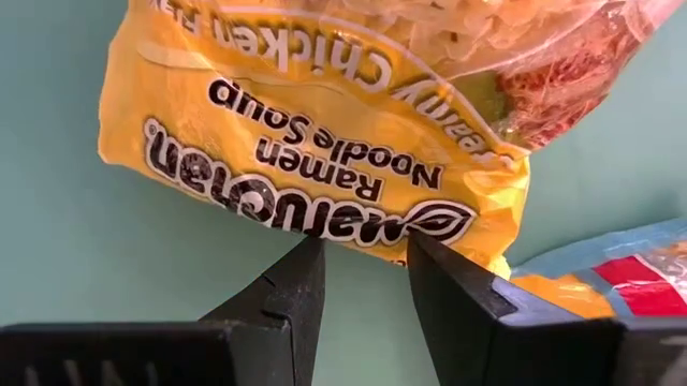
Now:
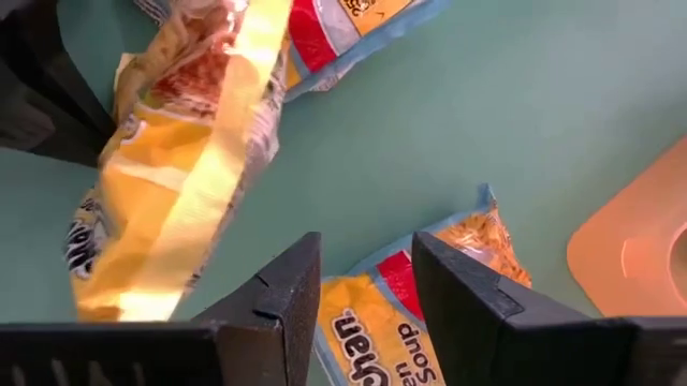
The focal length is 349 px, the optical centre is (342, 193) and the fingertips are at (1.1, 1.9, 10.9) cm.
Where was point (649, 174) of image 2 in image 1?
out of view
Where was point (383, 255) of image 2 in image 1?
[598, 257]
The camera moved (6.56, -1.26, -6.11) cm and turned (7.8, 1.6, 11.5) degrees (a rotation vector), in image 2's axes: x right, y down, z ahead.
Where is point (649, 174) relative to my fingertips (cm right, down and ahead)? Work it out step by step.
Same point in image 1: out of view, so can't triangulate
Estimated depth ≈ 21.2 cm
Right of the camera ≈ 18.9 cm
Down from the camera ≈ -1.2 cm
From the fingertips = (right, down, depth) − fingertips = (18.9, -1.2, 21.2) − (1.1, 1.9, 10.9) = (17.8, -3.1, 10.3) cm
Between the fingers? no
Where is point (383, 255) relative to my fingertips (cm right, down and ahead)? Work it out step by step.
Same point in image 1: (598, 257)
Lens distortion: small
Without the rotation = (598, 257) rotated by (-7.8, -1.6, -11.5) degrees = (602, 253)
Disparity in x = 602 − 383 = 219 px
Pixels from centre = 602 − 342 = 260 px
Depth = (focal length × move right − pixels from centre × move ahead) / disparity = (349 × 6.56 − 260 × (-6.11)) / 219 = (2289.44 − (-1588.6)) / 219 = 3878.04 / 219 = 17.7 cm
Right of the camera = (x − centre x) × depth / focal length = (383 − 342) × 17.7 / 349 = 2.1 cm
Down from the camera = (y − centre y) × depth / focal length = (255 − 193) × 17.7 / 349 = 3.1 cm
From the fingertips = (right, down, depth) − fingertips = (2.1, 3.1, 17.7) − (1.1, 1.9, 10.9) = (1.0, 1.2, 6.8) cm
Between the fingers? no
